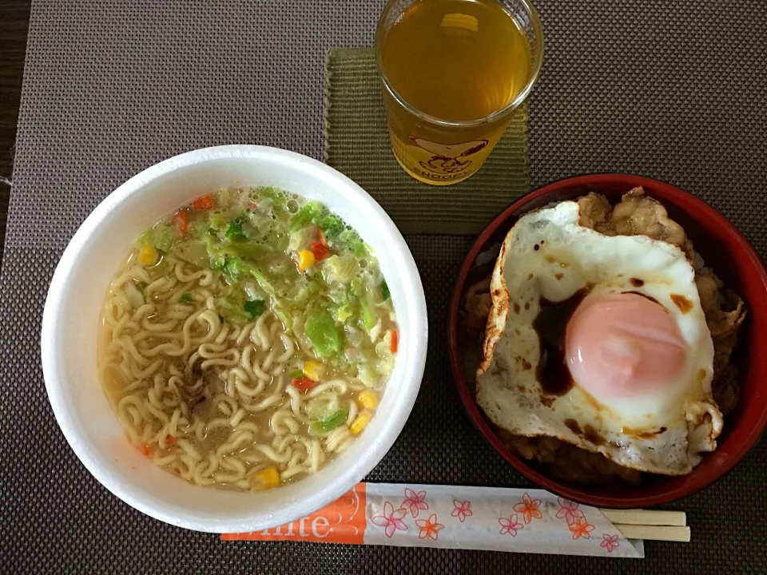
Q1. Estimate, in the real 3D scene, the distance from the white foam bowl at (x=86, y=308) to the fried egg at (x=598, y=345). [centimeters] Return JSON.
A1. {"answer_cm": 19.9}

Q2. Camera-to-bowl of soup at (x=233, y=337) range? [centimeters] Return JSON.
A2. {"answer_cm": 29.4}

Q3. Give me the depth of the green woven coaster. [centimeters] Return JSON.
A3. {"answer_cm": 32.9}

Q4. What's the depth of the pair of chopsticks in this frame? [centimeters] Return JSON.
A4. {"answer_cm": 30.4}

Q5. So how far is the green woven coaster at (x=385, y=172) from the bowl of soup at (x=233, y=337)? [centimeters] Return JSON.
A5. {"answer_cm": 10.1}

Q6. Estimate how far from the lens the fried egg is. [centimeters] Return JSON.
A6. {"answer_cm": 28.4}

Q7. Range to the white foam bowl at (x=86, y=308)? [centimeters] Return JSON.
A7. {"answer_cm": 27.8}

